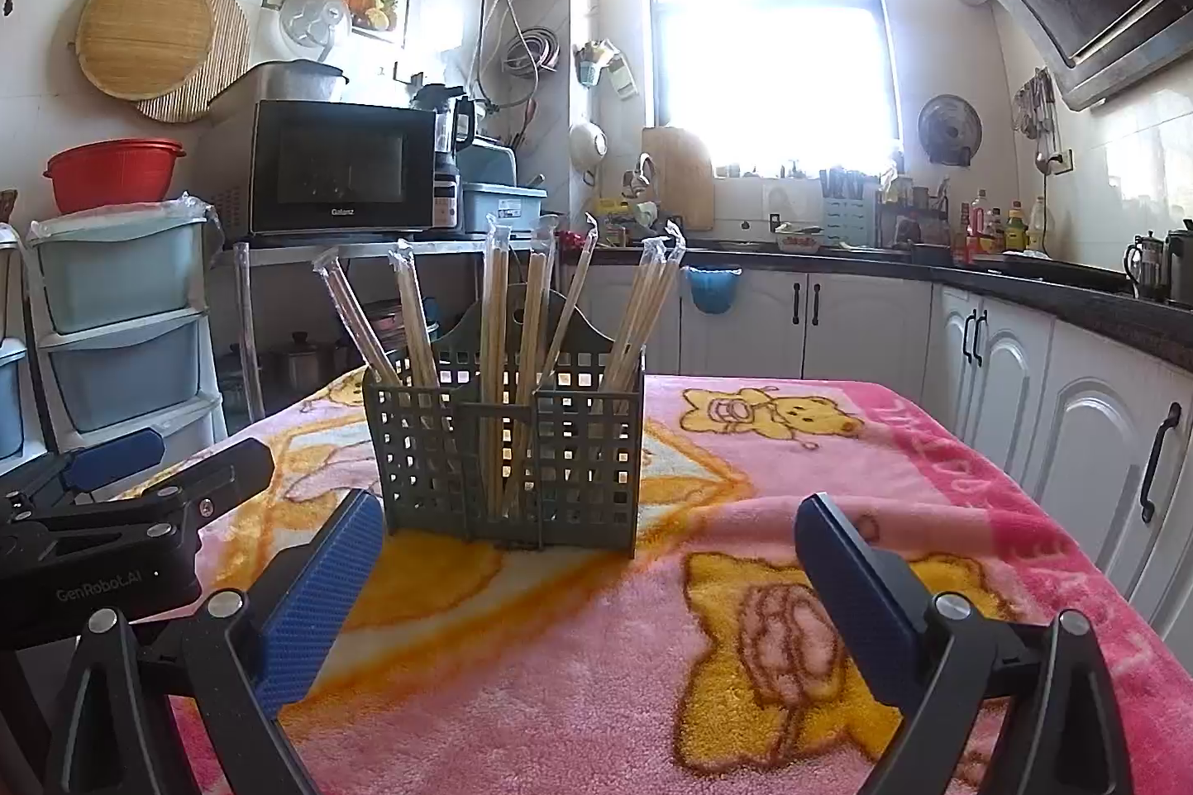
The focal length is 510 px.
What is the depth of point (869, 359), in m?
1.404
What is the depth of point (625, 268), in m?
1.680
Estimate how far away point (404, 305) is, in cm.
36.0
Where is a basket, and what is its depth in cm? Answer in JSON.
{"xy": [577, 464], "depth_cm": 29.4}
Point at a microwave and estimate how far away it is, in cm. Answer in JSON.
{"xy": [283, 170], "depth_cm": 76.5}
